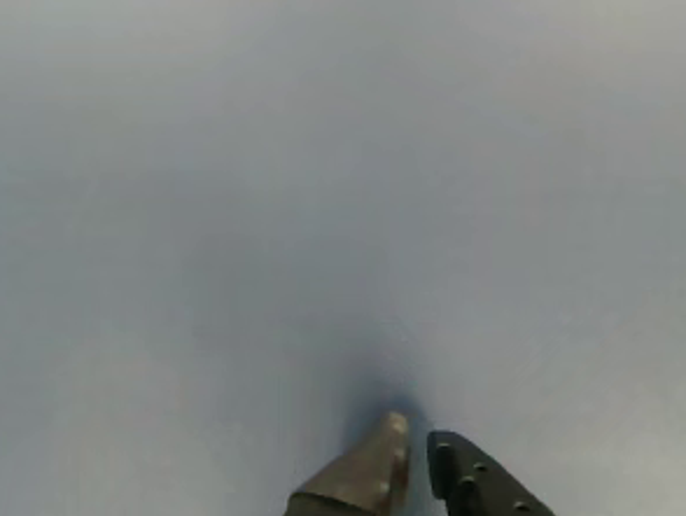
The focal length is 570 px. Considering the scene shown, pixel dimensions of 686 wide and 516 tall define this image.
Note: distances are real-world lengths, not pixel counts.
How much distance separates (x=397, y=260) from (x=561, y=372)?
41mm

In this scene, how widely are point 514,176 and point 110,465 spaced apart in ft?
0.339

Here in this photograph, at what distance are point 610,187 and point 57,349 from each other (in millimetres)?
119

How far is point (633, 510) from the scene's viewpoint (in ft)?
0.397

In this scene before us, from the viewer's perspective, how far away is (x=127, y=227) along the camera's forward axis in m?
0.118

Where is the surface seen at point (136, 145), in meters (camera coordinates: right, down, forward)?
(-0.042, -0.023, 0.117)

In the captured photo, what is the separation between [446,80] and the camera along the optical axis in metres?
0.116

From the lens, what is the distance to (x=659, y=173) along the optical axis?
118 mm

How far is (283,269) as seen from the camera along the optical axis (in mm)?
117

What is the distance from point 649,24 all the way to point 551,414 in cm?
8.1

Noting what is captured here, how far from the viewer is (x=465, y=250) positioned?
11.7 cm

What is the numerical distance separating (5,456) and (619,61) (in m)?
0.151

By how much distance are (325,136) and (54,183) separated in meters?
0.057

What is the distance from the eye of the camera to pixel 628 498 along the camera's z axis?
12.1 cm

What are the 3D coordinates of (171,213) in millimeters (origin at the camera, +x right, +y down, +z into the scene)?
(-35, -9, 117)

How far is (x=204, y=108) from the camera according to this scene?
0.115 meters

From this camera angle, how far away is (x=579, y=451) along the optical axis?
0.120 meters

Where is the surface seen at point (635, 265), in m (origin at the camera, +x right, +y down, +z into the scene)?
(0.059, 0.002, 0.118)
